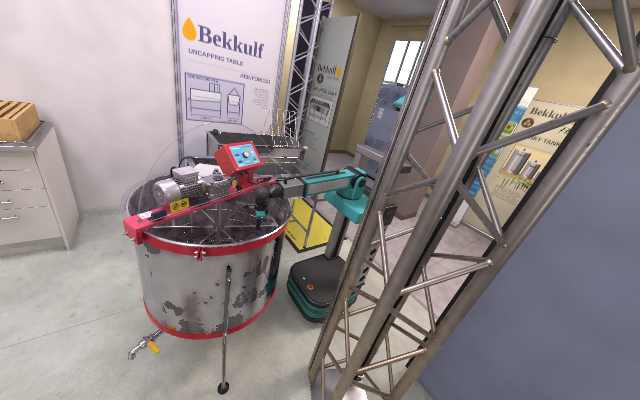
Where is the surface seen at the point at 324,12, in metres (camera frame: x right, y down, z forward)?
(0.065, -2.705, 3.326)

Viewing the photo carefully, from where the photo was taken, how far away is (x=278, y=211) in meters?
1.507

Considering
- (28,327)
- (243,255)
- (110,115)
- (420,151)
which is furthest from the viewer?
(420,151)

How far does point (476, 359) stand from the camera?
130.8cm

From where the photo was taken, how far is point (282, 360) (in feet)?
5.116

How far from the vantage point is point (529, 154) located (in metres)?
3.401

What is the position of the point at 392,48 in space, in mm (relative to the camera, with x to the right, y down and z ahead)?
(1658, -3466, 5274)

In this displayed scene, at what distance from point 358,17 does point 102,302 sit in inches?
140.64

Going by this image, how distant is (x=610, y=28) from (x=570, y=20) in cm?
45.5

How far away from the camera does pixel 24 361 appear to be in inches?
49.90

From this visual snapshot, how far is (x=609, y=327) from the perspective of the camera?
906mm

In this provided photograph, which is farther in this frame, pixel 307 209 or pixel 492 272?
pixel 307 209

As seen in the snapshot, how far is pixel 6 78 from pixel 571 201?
139.42 inches

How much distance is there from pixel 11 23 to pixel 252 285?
97.85 inches

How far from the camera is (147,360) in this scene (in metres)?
1.394

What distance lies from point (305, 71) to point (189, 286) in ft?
10.759

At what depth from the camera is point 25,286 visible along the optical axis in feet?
5.279

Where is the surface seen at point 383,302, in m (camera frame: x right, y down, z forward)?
(0.215, 0.347, 0.781)

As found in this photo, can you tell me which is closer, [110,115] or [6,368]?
[6,368]

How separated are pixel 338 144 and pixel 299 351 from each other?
222.00 inches

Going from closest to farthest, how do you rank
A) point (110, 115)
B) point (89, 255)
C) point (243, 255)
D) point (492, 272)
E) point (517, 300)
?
1. point (492, 272)
2. point (243, 255)
3. point (517, 300)
4. point (89, 255)
5. point (110, 115)

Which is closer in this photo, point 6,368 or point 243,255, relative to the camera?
point 243,255

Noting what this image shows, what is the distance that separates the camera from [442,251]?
127.68 inches
